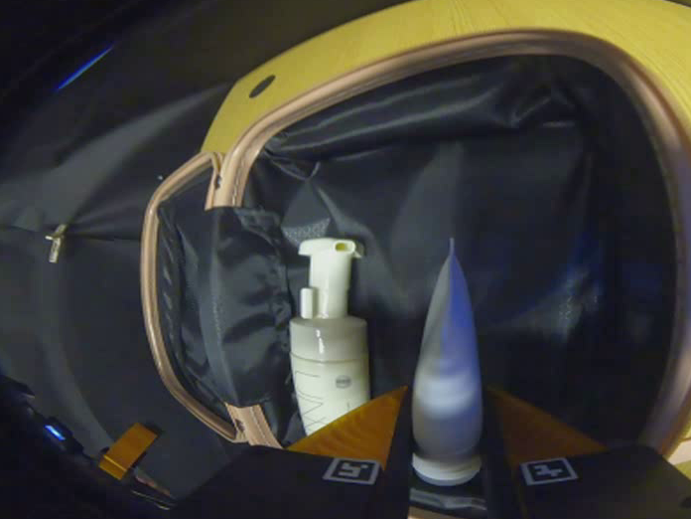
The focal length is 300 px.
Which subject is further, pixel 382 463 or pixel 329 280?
pixel 329 280

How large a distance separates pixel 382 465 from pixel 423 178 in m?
0.173

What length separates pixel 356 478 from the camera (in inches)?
2.37

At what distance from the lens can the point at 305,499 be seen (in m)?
0.050

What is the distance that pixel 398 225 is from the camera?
0.612 ft

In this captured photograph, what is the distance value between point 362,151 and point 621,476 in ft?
0.777

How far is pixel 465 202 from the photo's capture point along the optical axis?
164 millimetres

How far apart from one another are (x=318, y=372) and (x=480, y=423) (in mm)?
102

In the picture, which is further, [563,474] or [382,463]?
[382,463]

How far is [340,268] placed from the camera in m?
0.185

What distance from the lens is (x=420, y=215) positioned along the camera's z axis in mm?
179

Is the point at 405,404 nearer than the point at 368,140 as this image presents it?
Yes

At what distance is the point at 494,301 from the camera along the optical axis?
15.1 centimetres

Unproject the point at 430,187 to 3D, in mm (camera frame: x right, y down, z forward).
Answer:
(50, -51, 176)

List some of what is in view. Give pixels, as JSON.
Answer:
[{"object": "tube", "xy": [449, 361]}, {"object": "suitcase", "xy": [678, 213]}, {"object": "pump bottle", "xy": [328, 350]}]

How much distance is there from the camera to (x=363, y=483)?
0.188 ft

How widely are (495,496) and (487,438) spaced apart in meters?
0.035

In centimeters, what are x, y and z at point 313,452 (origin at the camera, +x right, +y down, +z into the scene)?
(-1.7, 7.1, 8.1)
